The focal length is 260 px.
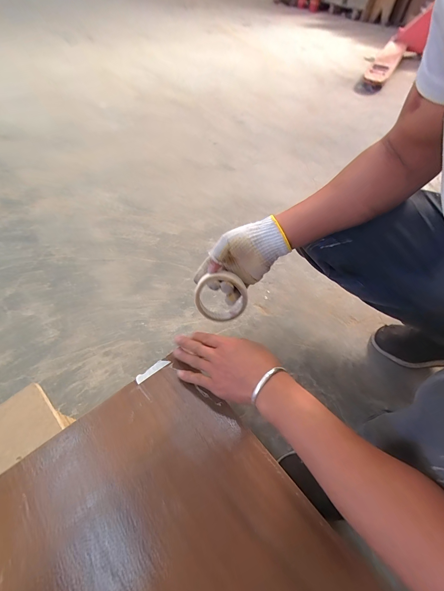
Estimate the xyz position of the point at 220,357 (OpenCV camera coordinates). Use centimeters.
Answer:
(-0.2, 8.9, 37.7)

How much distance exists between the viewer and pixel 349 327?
2.146 feet

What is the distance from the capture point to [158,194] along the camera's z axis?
34.36 inches

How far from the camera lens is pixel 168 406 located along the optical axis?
397 millimetres

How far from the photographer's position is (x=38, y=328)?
0.59 m

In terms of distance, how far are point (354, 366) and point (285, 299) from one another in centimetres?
22.0

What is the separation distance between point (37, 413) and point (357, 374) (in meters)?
0.60

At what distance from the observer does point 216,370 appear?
0.38 metres

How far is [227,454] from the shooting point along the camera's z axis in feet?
1.21

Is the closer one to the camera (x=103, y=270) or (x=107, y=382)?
(x=107, y=382)

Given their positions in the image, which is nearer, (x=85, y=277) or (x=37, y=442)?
(x=37, y=442)

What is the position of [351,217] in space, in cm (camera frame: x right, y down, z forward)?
(19.6, -11.8, 40.0)

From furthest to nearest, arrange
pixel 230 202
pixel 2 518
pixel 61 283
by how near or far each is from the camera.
pixel 230 202, pixel 61 283, pixel 2 518

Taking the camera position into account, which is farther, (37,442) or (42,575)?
(37,442)

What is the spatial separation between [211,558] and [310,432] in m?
0.18

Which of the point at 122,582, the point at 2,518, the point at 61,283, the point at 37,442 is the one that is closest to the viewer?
the point at 122,582

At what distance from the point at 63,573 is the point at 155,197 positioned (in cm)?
85.4

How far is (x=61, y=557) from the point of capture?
0.29 m

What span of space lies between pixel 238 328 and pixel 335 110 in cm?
157.0

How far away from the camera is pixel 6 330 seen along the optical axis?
58.4 cm

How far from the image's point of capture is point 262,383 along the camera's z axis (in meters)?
0.33

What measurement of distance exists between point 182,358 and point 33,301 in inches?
17.36

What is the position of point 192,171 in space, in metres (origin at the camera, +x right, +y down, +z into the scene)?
(-0.110, -0.458, 0.968)
